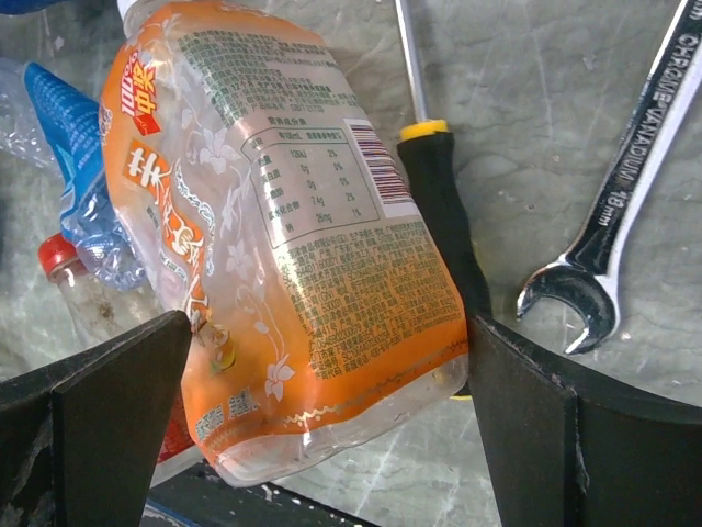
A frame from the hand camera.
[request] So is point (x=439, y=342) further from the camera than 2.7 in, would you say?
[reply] Yes
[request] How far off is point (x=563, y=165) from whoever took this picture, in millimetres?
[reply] 164 mm
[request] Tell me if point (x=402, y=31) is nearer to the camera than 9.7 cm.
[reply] No
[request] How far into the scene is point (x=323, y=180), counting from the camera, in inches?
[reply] 4.8 in
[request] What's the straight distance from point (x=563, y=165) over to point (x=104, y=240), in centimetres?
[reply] 21.0 cm
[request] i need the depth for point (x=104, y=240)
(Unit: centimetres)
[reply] 23.5 cm
